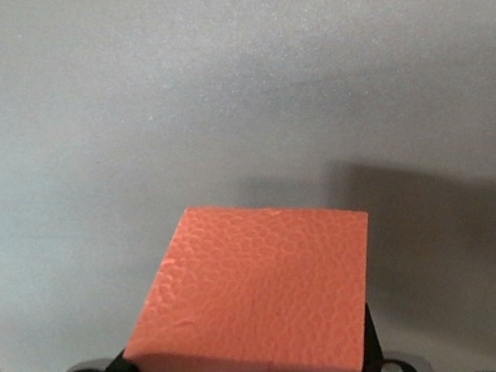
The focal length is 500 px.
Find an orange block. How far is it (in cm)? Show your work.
Pixel: (248, 340)
Edge pixels: (135, 329), (363, 333)
Span in pixels = √((363 − 135)² + (333 − 329)²) = 228 px
Physical span ≈ 5.5 cm
Depth = focal length × physical span / span in pixels = 500 × 5.5 / 228 = 12.1 cm
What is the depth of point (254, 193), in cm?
21.6
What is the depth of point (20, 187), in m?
0.30
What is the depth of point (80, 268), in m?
0.29
